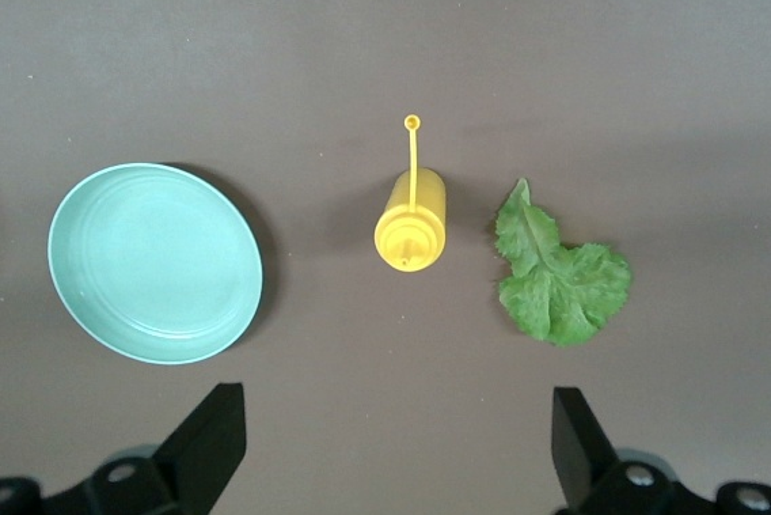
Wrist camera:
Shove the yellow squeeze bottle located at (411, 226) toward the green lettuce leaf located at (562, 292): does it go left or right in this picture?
Right.

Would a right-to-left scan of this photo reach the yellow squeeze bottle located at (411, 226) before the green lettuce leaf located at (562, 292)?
No.

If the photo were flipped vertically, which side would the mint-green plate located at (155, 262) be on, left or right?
Left.

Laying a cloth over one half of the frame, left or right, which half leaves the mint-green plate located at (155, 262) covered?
Left.

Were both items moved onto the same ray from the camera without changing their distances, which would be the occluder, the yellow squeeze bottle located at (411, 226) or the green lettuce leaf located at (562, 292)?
The yellow squeeze bottle.

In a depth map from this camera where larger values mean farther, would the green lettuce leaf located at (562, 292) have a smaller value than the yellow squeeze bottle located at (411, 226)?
No.

